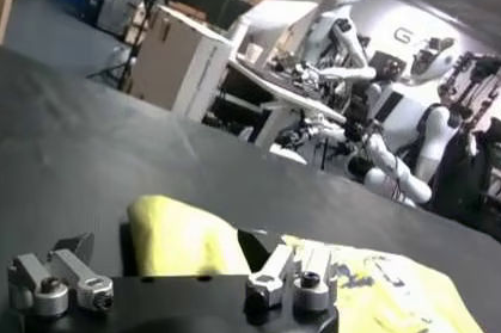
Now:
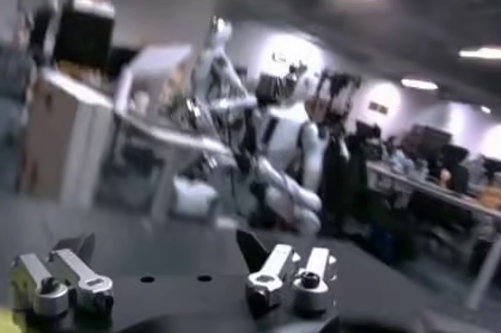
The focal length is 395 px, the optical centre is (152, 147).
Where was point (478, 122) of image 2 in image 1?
out of view
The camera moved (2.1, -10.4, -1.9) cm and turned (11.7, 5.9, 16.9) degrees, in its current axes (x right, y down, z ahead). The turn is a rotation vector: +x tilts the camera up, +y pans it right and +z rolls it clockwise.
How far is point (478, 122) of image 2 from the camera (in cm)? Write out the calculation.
In image 1: out of view, so can't triangulate
Depth ≈ 549.7 cm
